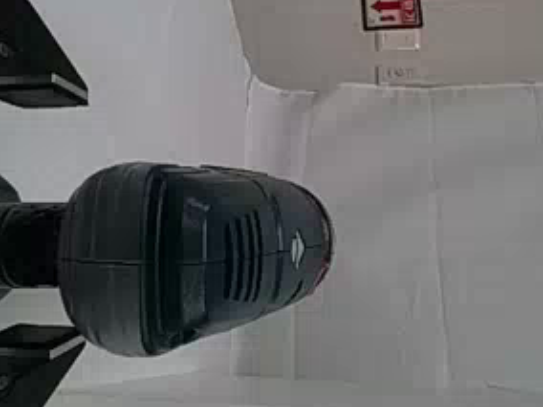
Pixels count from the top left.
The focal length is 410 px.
Guess how far the handle near (35,245) is from the lens. (Unit: cm) 11.9 centimeters
Work out how far the drill near (226,260) is from the camera's viewpoint. (Unit: cm) 9.0 centimeters
Give the depth of point (173,16) relative to the camera. (Unit: cm) 49.9 centimeters
How far is the handle near (35,245) located from point (104,29)? (Unit: cm) 28.0 centimeters
the depth at point (113,310)? (Unit: cm) 8.2 centimeters
